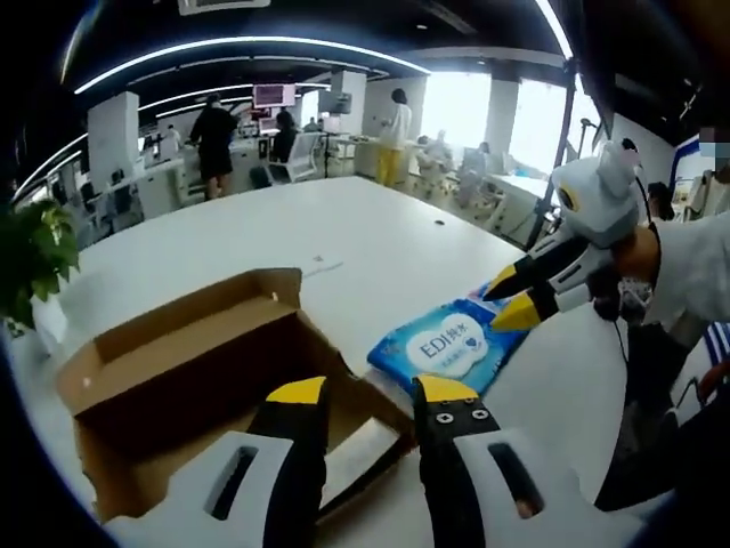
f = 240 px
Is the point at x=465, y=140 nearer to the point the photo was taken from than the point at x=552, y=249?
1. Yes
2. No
2
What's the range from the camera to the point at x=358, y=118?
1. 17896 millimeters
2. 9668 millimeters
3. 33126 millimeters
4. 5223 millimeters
4
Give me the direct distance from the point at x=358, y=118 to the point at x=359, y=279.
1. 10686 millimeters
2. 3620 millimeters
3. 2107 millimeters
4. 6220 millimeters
4
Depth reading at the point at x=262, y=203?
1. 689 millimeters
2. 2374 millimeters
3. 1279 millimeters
1
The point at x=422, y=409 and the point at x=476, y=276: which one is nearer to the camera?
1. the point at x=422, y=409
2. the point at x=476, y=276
1
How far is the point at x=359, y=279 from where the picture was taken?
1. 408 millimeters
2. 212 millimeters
1
